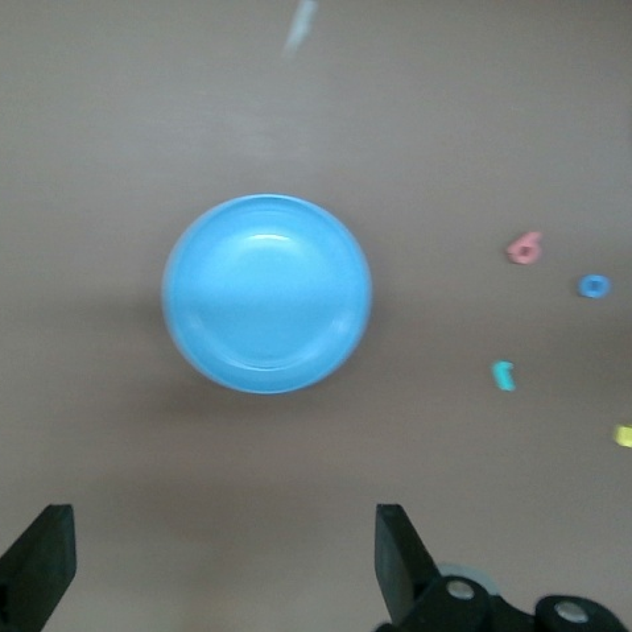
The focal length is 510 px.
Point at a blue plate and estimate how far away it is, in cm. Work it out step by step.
Location: (268, 284)
Edge pixels: (162, 293), (371, 293)
Apparent size = 371 - 162 = 209 px
Real size ~ 20.3 cm
Depth = focal length * real size / apparent size = 510 * 20.3 / 209 = 49.5 cm
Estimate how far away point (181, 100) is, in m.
0.48
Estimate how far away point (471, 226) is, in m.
0.52
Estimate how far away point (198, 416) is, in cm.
54.8
